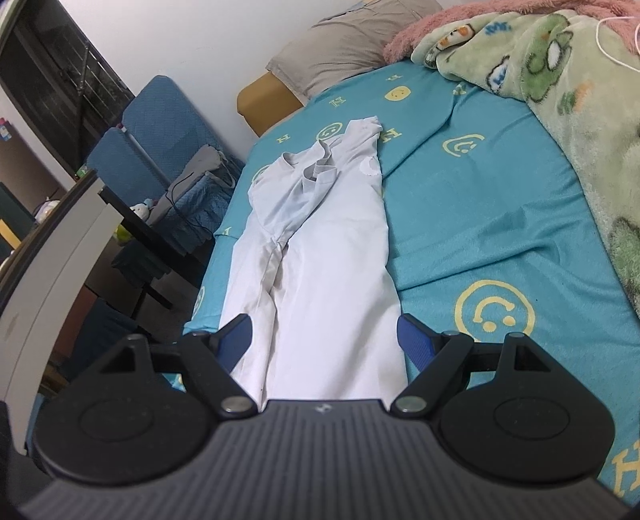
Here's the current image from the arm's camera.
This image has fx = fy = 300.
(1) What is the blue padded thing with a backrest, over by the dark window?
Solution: It is a chair with some clothes or fabric piled on it.
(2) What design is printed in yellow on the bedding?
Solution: Smiley faces and letters
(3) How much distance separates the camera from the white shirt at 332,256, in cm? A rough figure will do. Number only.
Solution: 35
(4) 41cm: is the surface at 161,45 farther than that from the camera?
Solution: Yep.
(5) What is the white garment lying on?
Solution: The white garment is lying on a teal bed sheet.
